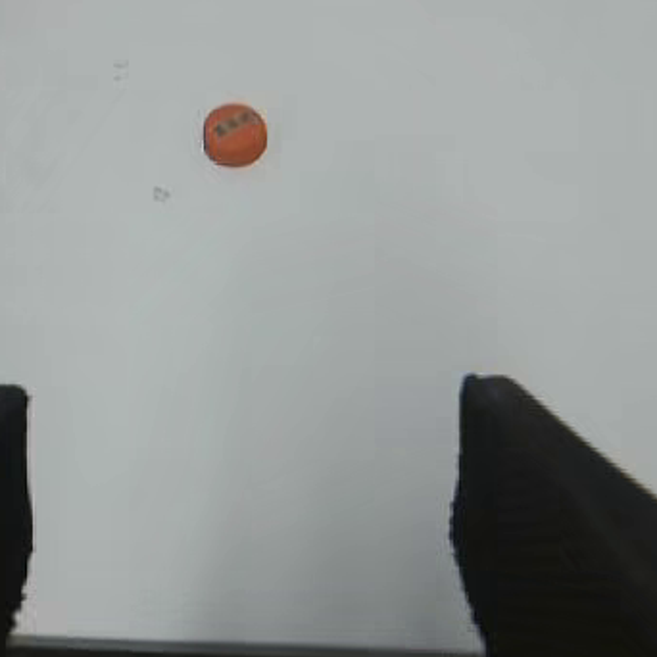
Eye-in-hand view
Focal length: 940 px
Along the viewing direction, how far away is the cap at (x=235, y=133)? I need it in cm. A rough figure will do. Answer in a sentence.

In this image, the depth of the cap at (x=235, y=133) is roughly 41 cm.

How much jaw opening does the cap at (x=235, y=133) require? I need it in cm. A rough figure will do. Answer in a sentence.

The breadth of the cap at (x=235, y=133) is about 3 cm.

